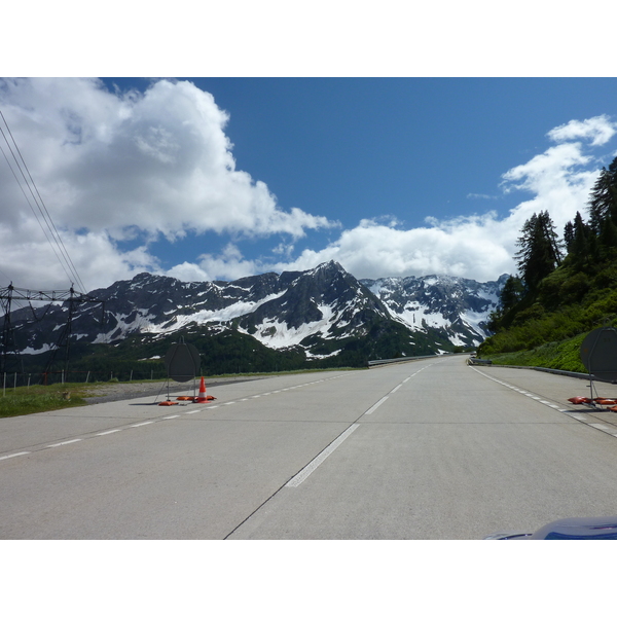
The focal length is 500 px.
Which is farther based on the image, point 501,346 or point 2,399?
point 501,346

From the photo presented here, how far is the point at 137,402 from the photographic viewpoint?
16.5 meters

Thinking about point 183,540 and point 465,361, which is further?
point 465,361

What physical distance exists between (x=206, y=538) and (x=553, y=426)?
8285 mm

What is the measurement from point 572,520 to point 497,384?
809 inches

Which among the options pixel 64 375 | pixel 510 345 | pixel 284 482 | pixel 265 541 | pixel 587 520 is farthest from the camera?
pixel 510 345

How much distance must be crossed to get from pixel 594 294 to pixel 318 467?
53.2 meters

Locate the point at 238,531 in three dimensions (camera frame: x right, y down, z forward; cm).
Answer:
(-57, 180, 409)

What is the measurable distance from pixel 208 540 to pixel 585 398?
41.6 ft

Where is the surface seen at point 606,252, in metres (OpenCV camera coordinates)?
(38.40, -7.23, 65.12)

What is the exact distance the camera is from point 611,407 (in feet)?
40.8

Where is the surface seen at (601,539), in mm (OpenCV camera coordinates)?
(1576, 1244, 2721)

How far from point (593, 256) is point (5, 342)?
70.8m

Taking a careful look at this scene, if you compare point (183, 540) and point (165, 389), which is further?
point (165, 389)

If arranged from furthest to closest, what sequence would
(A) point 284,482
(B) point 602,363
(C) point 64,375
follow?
(C) point 64,375 > (B) point 602,363 > (A) point 284,482

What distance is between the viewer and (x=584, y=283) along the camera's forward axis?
58.7m

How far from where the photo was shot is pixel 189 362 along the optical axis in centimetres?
1575

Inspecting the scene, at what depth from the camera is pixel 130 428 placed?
407 inches

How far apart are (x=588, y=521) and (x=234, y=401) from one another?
13906 mm

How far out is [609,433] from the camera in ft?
29.6

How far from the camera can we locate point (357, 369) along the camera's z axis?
157ft

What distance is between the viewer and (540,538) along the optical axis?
9.46 ft

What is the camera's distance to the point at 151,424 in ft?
35.9
